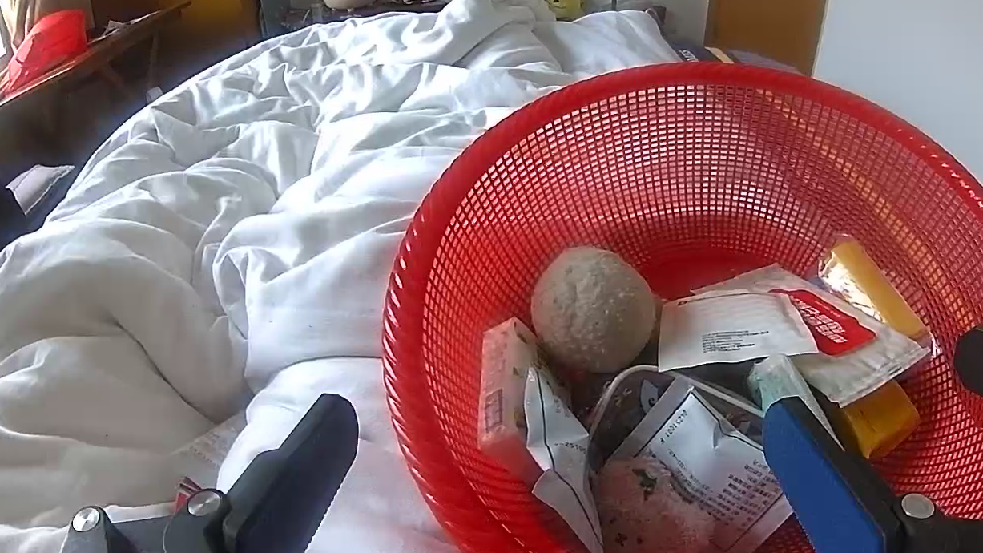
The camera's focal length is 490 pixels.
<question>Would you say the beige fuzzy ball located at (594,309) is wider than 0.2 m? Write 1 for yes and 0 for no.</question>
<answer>0</answer>
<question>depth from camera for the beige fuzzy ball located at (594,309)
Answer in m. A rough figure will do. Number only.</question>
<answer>0.23</answer>
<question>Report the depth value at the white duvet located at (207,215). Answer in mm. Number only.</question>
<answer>414</answer>
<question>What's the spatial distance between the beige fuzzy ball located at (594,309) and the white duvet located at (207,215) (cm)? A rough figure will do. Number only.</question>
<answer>43</answer>
